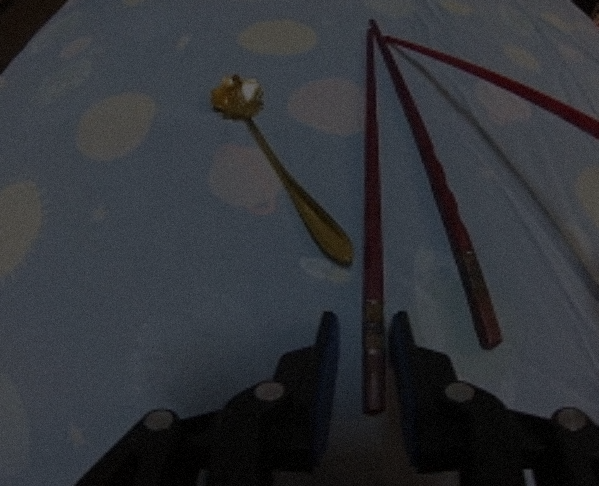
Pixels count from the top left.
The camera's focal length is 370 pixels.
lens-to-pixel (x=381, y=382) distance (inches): 5
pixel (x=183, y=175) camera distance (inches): 6
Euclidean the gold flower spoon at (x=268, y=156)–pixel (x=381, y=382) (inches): 4
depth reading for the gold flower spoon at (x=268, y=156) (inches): 7
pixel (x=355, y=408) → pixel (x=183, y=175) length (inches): 5
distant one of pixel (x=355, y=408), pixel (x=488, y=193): pixel (x=488, y=193)
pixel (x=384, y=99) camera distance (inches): 7
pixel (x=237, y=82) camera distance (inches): 7
